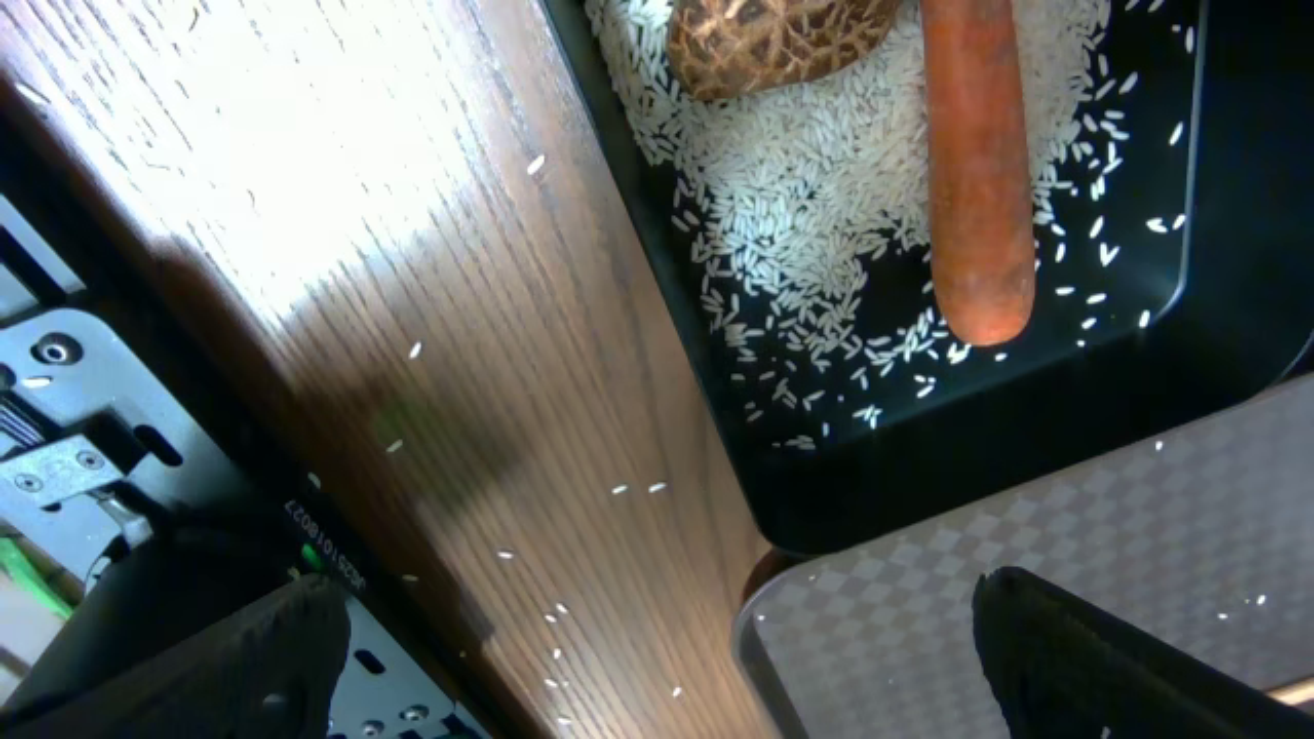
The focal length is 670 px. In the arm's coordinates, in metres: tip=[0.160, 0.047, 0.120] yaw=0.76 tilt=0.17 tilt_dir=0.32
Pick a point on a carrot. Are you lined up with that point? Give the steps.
Carrot: at (982, 253)
Where the gripper would land: (595, 266)
Gap right in the image ≈ 0.109 m
Gap up in the image ≈ 0.011 m
Image right, in the arm's axes = (cos(yaw), sin(yaw)) = (cos(0.76), sin(0.76)) = (0.725, 0.689)
Image up, in the arm's axes = (-sin(yaw), cos(yaw)) = (-0.689, 0.725)
Move = gap right · image right + gap up · image up = 0.109 · (0.725, 0.689) + 0.011 · (-0.689, 0.725) = (0.071, 0.083) m
Target = tip + move = (0.160, 0.047) + (0.071, 0.083) = (0.231, 0.130) m
Distance to move = √(0.071² + 0.083²) = 0.109 m
Lined up (within 0.02 m)? 0.109 ≥ 0.02, so no
